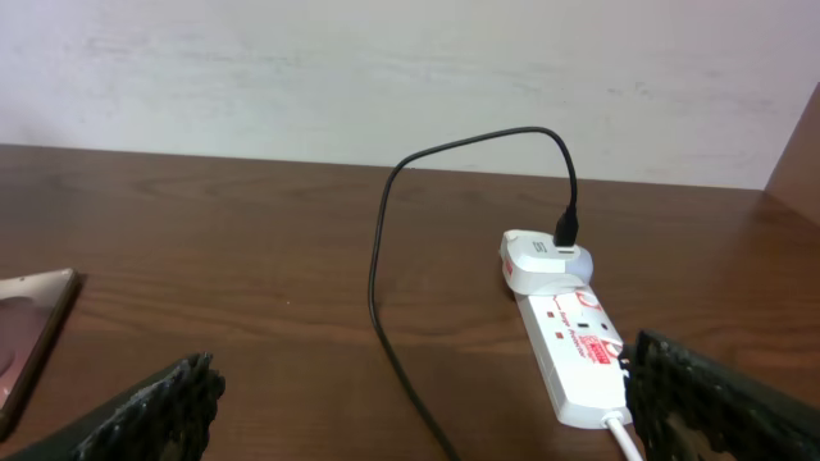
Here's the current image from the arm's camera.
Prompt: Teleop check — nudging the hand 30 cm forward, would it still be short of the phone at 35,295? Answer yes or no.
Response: no

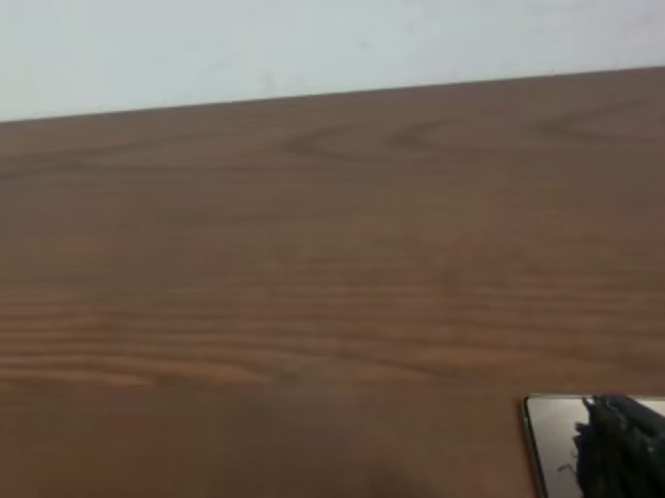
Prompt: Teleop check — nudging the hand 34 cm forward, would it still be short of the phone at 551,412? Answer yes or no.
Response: no

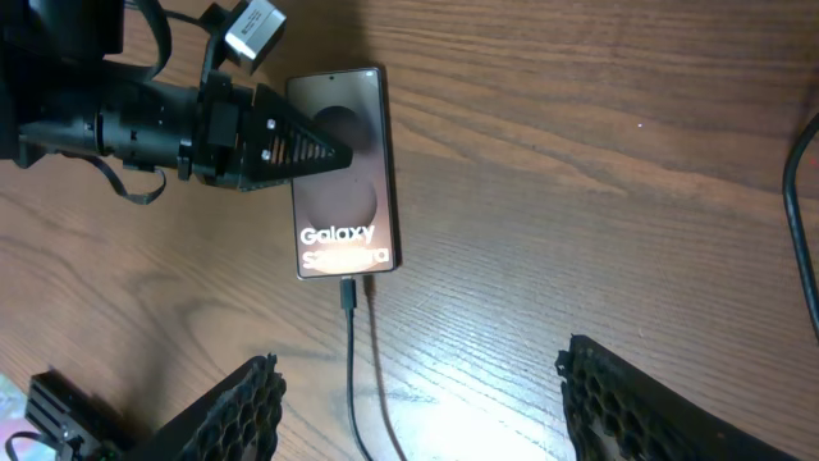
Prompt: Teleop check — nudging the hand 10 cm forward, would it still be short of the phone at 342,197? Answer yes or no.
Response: yes

